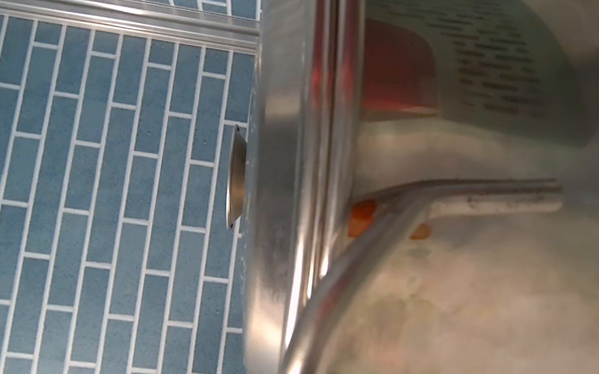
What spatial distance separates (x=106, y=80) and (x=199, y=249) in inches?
10.37

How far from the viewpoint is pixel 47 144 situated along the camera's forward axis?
486 millimetres

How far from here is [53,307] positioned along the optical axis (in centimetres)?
45.5

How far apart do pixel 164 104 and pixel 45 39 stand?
19.5 cm

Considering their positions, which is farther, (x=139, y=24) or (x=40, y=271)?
(x=139, y=24)

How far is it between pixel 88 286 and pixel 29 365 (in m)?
0.122

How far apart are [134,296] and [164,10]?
37.3 centimetres

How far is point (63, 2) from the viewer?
49.9cm

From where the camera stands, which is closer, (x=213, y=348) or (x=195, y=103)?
(x=213, y=348)

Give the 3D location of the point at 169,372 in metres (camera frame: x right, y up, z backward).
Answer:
(-0.177, -0.237, -0.461)

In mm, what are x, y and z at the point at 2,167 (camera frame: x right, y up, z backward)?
(-414, 24, -474)

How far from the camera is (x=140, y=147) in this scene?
19.62 inches

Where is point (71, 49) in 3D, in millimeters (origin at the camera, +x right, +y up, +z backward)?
(-331, 183, -510)

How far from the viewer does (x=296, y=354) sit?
6.8 centimetres

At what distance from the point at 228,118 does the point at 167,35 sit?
5.60 inches

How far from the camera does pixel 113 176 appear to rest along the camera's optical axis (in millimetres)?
488

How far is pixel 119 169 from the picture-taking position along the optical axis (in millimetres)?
491

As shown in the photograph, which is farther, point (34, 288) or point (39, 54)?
point (39, 54)

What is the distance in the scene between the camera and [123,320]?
0.463 m

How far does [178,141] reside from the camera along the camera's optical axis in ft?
1.653

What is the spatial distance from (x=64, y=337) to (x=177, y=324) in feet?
0.497
